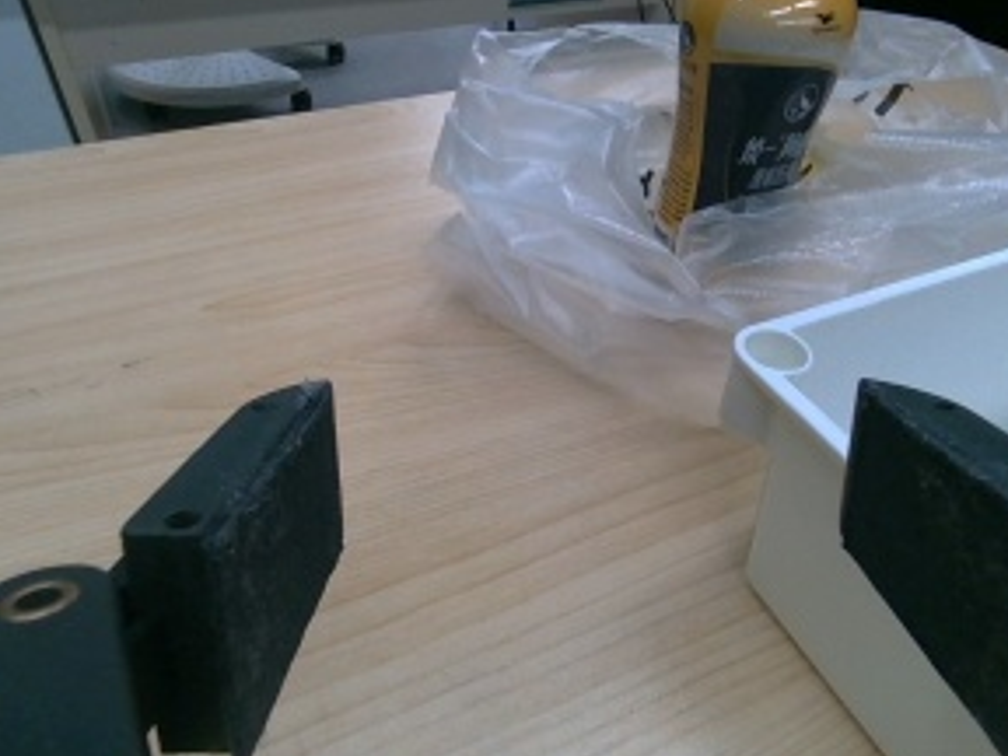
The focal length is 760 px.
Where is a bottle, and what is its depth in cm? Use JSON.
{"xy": [743, 85], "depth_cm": 25.1}
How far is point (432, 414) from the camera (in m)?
0.281
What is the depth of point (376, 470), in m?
0.260
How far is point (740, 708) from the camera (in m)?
0.203
